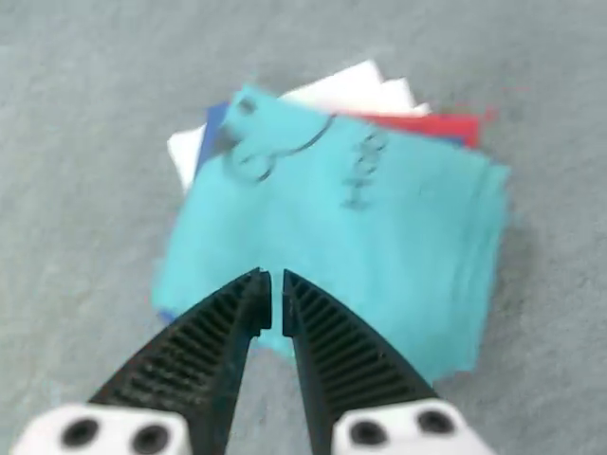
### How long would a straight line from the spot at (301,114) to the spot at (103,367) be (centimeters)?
~21.5 centimeters

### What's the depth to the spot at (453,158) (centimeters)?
~22.7 centimeters

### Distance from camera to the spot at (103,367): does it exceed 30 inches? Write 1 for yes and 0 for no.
0

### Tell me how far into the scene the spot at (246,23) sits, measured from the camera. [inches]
~12.5 inches

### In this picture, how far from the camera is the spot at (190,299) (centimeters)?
~21.8 centimeters

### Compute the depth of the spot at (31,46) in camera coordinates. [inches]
~12.2 inches

